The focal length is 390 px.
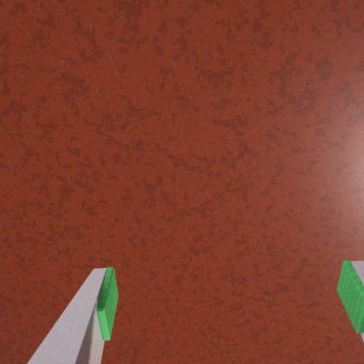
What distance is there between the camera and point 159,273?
0.28 metres

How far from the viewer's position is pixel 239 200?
233mm

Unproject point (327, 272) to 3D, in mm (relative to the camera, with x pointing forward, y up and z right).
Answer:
(254, -60, 96)

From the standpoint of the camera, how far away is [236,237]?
0.25 meters

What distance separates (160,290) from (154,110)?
5.51 inches

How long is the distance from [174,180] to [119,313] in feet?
0.45

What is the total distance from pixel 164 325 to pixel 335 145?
0.630 ft

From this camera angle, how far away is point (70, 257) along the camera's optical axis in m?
0.28

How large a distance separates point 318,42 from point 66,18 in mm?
120

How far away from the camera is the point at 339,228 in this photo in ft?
0.77

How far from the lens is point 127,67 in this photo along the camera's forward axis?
0.654ft

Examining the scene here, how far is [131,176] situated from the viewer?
0.771ft

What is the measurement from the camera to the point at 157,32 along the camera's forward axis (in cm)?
18.8

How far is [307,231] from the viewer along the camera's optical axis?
9.39 inches

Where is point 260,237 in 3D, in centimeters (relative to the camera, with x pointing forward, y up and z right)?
(24.6, -3.5, 5.0)

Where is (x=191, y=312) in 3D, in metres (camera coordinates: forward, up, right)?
(0.294, -0.098, 0.007)
